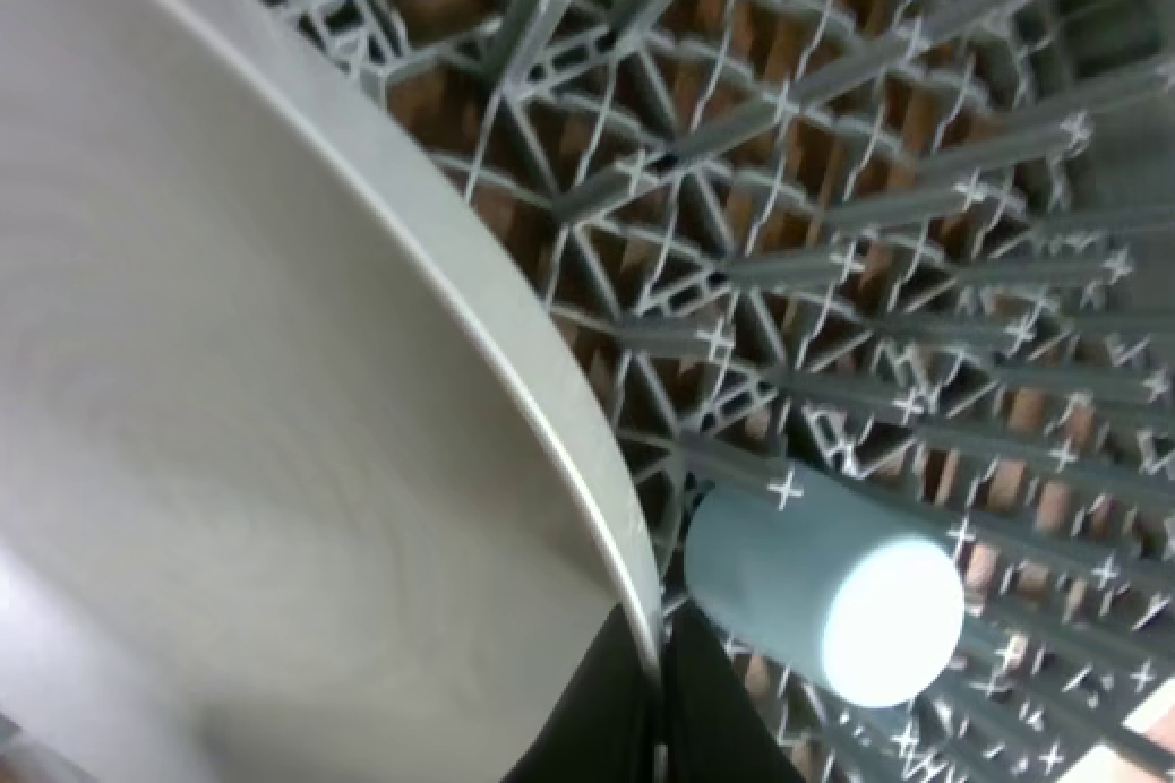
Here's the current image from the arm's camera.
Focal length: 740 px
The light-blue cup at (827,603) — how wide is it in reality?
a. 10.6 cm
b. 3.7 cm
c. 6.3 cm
c. 6.3 cm
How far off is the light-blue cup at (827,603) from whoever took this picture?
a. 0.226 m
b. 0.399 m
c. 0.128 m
a. 0.226 m
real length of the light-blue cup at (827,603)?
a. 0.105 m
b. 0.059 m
a. 0.105 m
